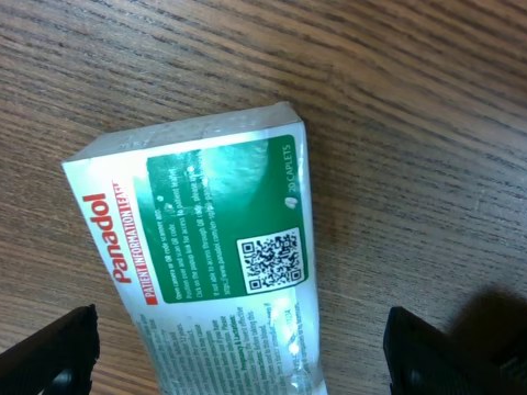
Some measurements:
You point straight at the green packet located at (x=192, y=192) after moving 1.0 centimetres to the left and 4.0 centimetres up.
